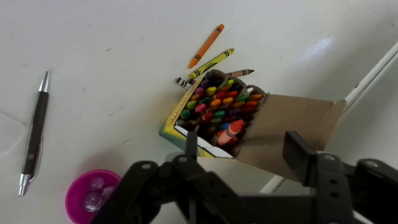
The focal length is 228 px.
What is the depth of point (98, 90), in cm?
28.4
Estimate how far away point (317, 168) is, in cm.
11.0
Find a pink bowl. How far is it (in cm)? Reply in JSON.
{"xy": [71, 197], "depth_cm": 23.4}
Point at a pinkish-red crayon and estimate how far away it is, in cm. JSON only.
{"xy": [229, 133], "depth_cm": 19.4}
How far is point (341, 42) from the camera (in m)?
0.444
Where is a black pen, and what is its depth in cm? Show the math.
Position in the image: (36, 130)
Endpoints: (25, 194), (48, 72)
Size in pixels = sqrt((48 - 25)^2 + (194 - 72)^2) = 124 px
Physical size ≈ 13.7 cm
Depth = focal length * physical size / size in pixels = 228 * 13.7 / 124 = 25.2 cm
